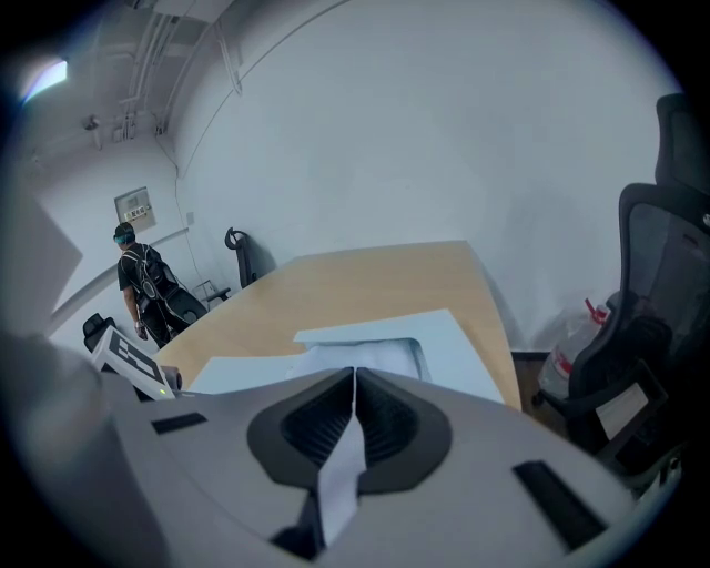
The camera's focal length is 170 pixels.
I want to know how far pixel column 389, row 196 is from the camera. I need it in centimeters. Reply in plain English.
Seen from the camera, pixel column 389, row 196 lies at a depth of 71.1 cm.
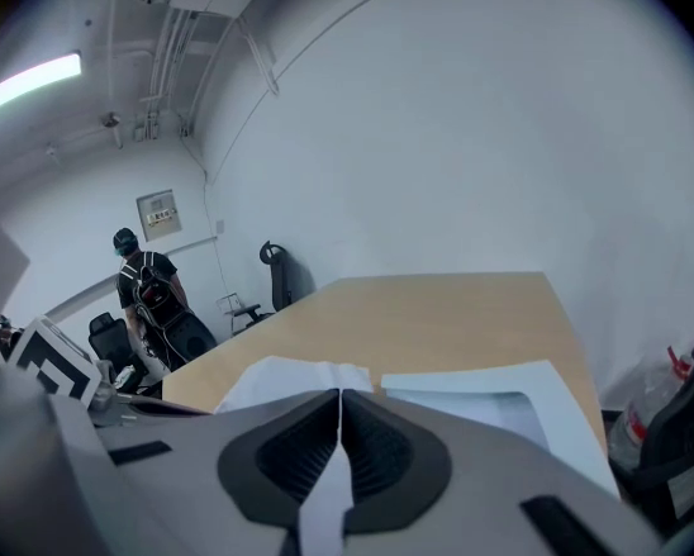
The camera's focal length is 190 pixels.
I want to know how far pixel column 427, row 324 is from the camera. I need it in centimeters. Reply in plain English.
Seen from the camera, pixel column 427, row 324 lies at a depth of 48.1 cm.
